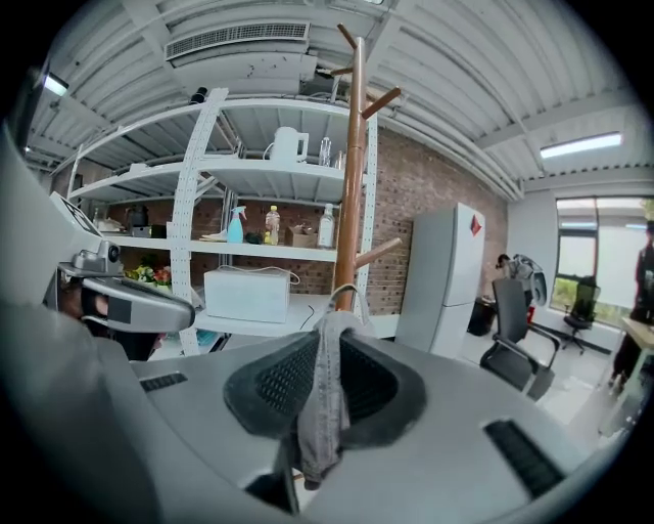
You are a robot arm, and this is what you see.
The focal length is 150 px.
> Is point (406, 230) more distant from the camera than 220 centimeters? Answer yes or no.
No
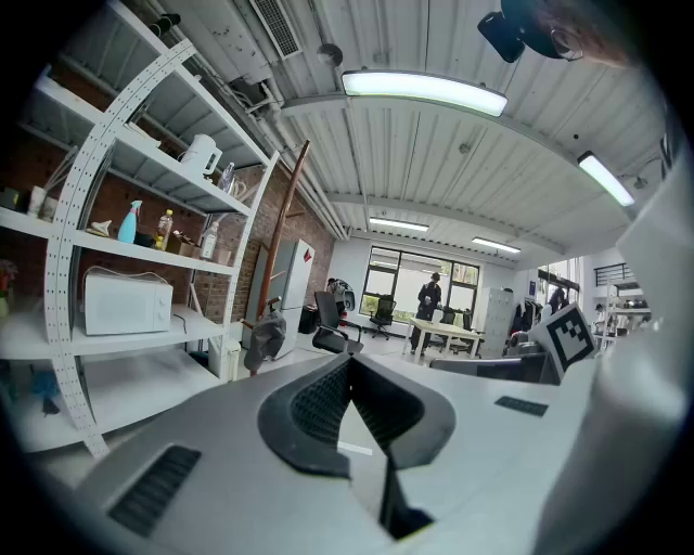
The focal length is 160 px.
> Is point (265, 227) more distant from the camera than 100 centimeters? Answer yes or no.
Yes
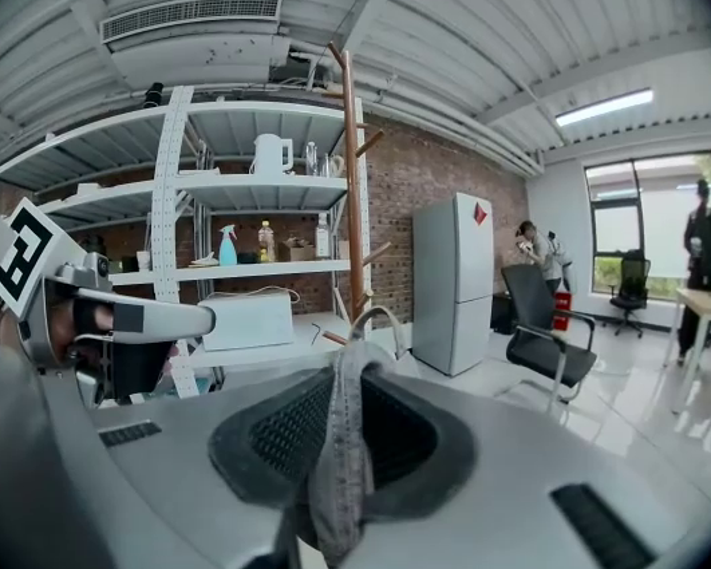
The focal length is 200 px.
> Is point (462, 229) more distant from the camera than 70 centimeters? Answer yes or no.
Yes
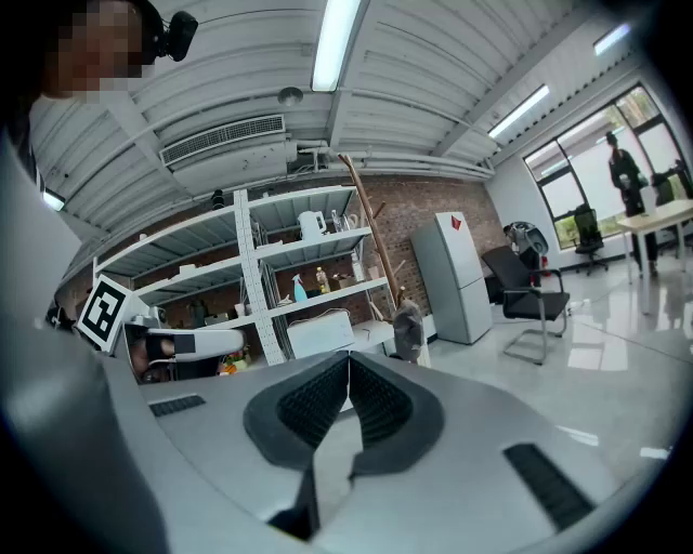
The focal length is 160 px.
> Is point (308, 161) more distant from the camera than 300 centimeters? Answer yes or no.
No
